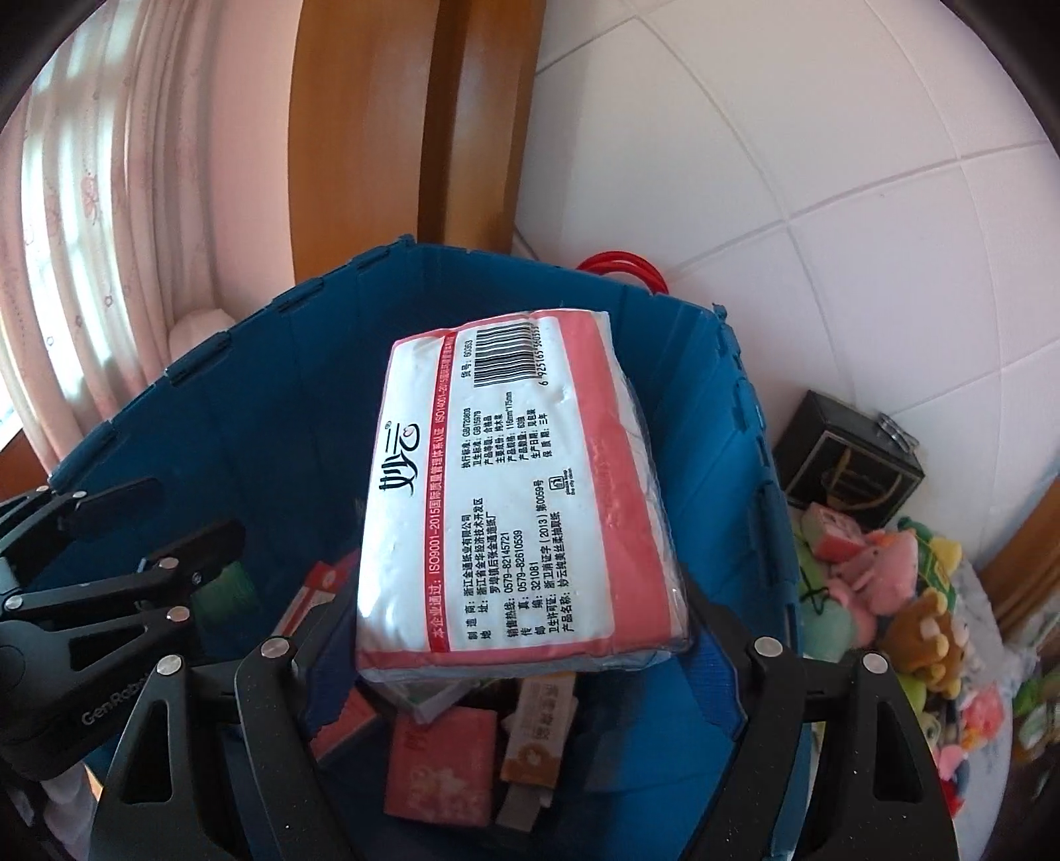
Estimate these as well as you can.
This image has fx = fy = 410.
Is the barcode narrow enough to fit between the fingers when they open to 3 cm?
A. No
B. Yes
B.
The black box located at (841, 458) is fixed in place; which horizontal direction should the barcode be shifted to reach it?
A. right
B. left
A.
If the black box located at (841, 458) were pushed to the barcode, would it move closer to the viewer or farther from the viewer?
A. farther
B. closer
B.
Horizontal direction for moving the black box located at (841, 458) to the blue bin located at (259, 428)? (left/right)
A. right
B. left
B.
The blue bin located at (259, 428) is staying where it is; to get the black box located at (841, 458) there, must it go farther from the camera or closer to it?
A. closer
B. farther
A.
